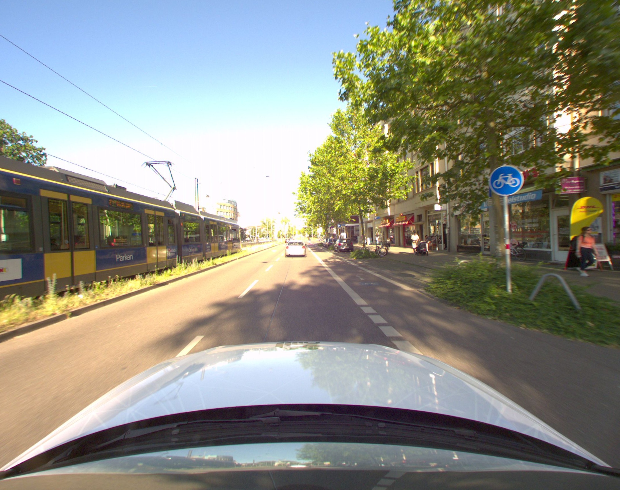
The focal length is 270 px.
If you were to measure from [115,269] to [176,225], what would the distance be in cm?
489

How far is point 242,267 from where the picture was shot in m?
15.0

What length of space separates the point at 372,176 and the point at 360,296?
1194cm

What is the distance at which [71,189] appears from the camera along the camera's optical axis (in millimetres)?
6779

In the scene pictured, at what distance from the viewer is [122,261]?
28.4 feet

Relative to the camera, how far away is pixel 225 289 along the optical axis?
8.56m

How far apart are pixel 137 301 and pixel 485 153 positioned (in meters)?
8.97

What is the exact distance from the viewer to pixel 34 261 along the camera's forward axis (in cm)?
570

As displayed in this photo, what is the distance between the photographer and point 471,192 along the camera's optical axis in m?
8.04

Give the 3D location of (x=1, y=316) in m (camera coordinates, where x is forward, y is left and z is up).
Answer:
(4.49, 5.43, -1.24)

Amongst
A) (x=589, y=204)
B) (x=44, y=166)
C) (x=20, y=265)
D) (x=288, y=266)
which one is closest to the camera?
(x=20, y=265)

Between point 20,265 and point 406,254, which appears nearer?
point 20,265

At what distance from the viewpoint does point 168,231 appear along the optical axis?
12.2m

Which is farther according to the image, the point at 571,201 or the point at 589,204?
the point at 571,201

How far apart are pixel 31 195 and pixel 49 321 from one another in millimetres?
2984

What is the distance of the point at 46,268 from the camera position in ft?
19.7

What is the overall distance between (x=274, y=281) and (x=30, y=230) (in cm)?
680

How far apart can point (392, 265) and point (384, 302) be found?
900 centimetres

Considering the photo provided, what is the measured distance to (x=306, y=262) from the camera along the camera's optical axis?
729 inches

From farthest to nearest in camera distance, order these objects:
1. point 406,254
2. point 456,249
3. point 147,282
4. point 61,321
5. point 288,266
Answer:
point 406,254, point 456,249, point 288,266, point 147,282, point 61,321

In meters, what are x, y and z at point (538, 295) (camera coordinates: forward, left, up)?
(5.53, -4.37, -0.96)

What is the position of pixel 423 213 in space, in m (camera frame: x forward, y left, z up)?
(24.83, -10.03, 2.76)

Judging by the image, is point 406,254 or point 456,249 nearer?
point 456,249
